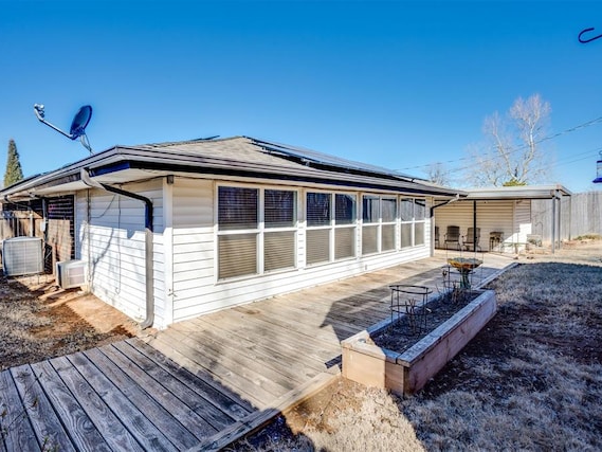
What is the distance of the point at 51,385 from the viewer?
8.78 ft

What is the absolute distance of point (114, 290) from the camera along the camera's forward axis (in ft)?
17.1

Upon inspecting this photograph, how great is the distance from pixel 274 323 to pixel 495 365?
2.49m

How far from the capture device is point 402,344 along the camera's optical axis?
9.56 ft

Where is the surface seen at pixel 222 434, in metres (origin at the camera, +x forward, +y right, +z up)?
(2.02, -0.50, -1.33)

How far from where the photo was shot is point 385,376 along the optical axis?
101 inches

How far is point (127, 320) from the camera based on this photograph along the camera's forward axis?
453 centimetres

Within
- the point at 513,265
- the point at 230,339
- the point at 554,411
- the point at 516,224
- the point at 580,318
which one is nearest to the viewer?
the point at 554,411

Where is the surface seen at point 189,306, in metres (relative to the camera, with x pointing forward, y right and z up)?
(4.23, -1.50, -1.08)

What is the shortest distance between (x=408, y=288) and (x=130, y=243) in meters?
4.80

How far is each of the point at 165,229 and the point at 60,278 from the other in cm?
358

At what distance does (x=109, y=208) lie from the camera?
5.36 m

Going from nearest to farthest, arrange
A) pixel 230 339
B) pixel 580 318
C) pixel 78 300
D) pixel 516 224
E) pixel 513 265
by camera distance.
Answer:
pixel 230 339 → pixel 580 318 → pixel 78 300 → pixel 513 265 → pixel 516 224

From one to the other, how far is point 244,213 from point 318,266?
207cm

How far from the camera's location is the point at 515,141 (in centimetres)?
2053

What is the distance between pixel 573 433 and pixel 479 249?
38.8 ft

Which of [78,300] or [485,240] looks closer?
[78,300]

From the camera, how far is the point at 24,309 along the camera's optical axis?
16.5 feet

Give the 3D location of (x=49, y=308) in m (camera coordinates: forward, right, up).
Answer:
(5.14, -4.13, -1.35)

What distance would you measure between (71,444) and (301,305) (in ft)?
10.9

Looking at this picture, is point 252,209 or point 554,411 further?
point 252,209

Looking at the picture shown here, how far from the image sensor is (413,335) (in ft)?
10.3

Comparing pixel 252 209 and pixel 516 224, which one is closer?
pixel 252 209
